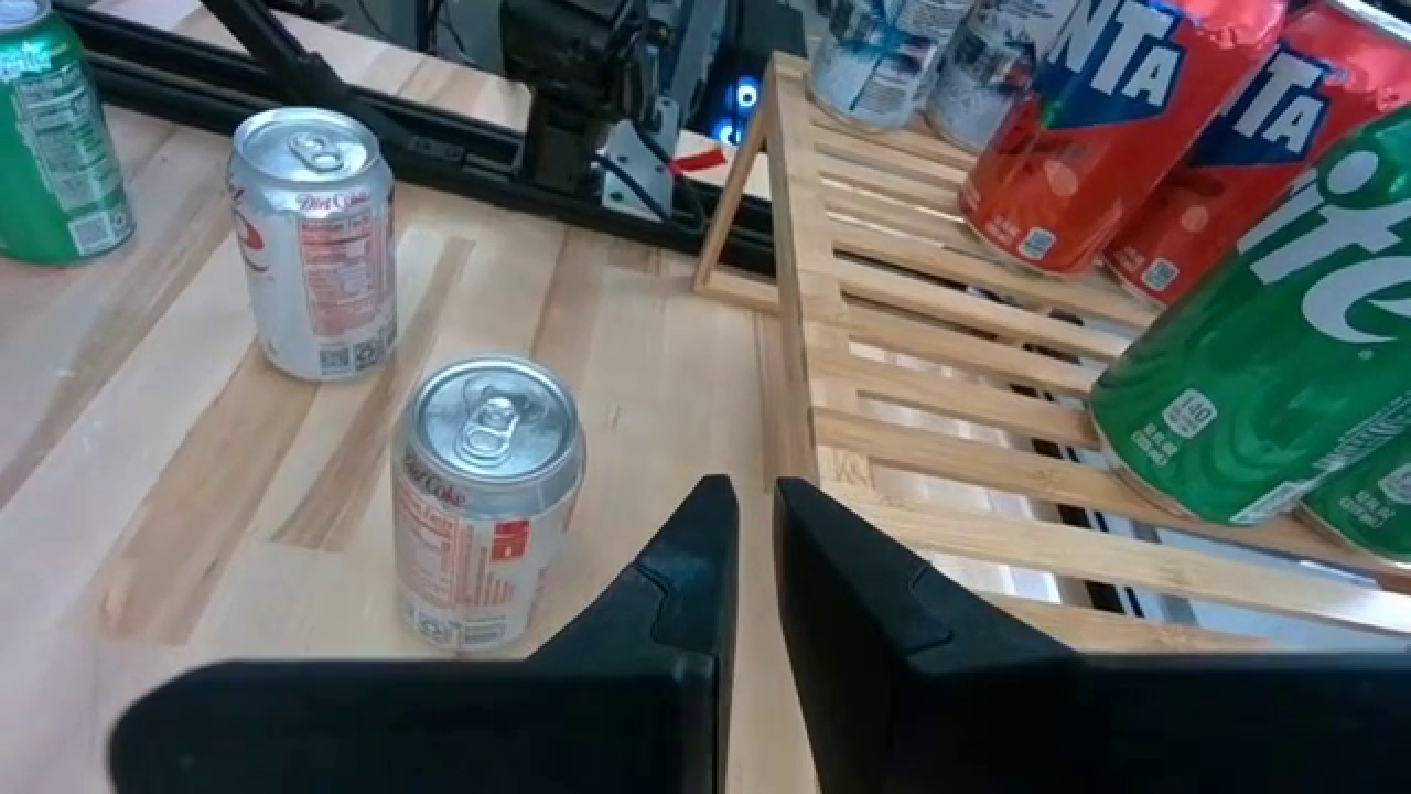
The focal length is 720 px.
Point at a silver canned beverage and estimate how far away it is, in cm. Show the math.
Position in the image: (492, 448)
Edges: (395, 503), (572, 503)
Size in the image = 572 - 395 = 177 px
Actual size ~ 5.8 cm
Depth = focal length * actual size / size in the image = 720 * 5.8 / 177 = 23.6 cm
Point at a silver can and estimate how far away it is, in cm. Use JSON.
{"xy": [878, 54], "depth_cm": 32.9}
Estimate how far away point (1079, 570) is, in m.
0.201
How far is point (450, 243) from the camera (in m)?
0.466
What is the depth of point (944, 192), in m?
0.338
